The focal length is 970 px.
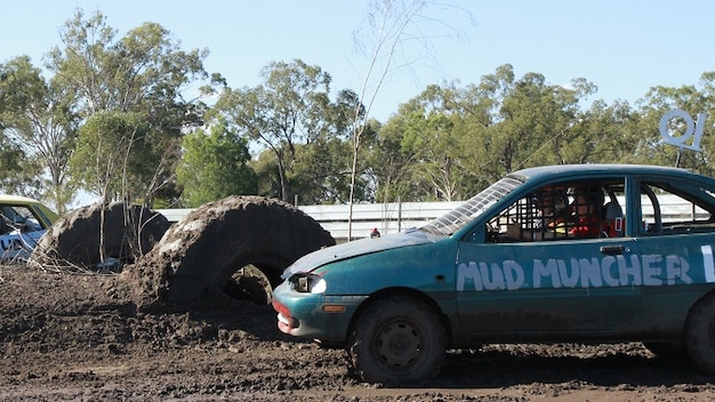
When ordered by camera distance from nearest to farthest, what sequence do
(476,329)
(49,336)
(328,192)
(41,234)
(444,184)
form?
(476,329) → (49,336) → (41,234) → (444,184) → (328,192)

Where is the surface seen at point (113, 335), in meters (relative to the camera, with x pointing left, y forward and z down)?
(2.35, 9.20, 1.29)

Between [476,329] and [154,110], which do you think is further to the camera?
[154,110]

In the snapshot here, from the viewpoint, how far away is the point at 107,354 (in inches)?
347

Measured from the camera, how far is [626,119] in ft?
169

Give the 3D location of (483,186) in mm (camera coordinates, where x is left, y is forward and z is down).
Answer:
(-6050, 46768, -685)

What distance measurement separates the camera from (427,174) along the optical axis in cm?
4456

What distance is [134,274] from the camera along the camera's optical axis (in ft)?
32.8

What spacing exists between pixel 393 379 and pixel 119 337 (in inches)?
124

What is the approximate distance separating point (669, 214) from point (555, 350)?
1.60m

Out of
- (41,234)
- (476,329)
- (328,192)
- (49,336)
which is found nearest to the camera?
(476,329)

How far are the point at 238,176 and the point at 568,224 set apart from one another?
4040 centimetres

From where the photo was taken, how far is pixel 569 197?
7.86 meters

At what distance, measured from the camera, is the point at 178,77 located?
62159mm

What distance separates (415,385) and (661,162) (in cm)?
4082

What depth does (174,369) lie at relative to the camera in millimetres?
8114

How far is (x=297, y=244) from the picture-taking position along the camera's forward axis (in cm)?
1006

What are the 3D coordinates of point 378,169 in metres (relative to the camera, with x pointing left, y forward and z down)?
(-1.03, 47.59, -1.54)

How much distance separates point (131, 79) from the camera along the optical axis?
6213cm

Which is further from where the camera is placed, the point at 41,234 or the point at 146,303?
the point at 41,234

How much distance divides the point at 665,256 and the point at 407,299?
79.1 inches

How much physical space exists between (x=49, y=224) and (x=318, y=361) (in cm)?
795
